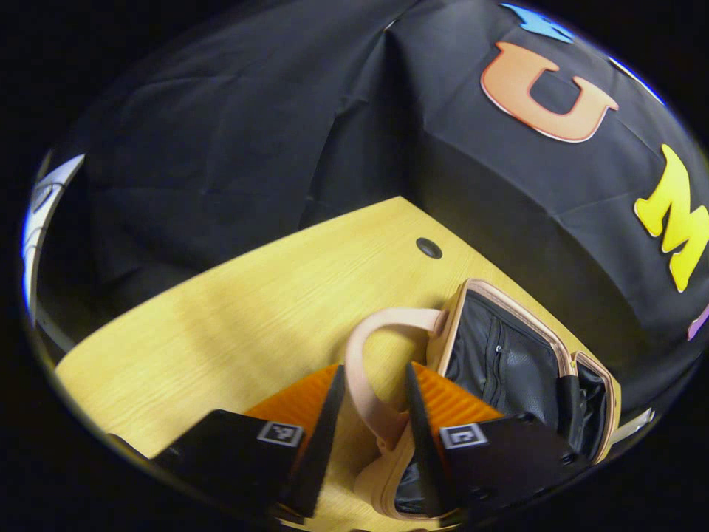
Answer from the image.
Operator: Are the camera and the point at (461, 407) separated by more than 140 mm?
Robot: no
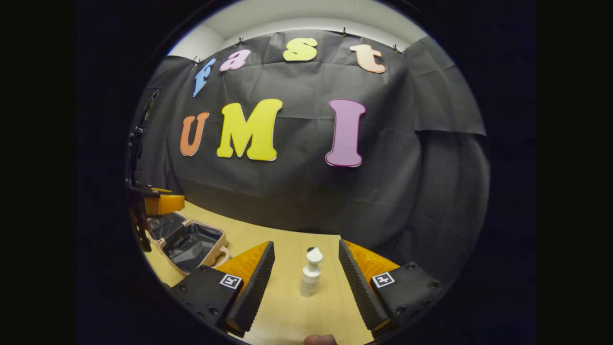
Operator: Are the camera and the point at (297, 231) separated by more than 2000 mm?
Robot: no
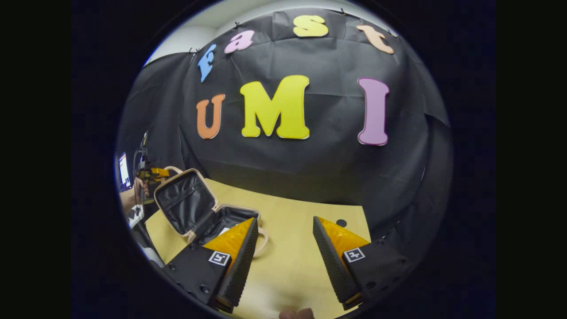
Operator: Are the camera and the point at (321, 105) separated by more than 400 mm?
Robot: yes
